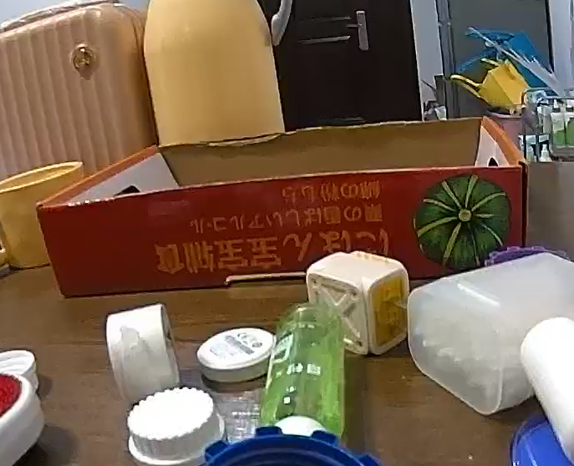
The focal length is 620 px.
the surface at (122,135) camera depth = 661 mm
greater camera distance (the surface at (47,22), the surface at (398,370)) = The surface at (47,22)
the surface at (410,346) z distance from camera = 279 mm
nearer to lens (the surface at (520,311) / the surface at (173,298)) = The surface at (520,311)
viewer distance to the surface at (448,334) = 249 mm
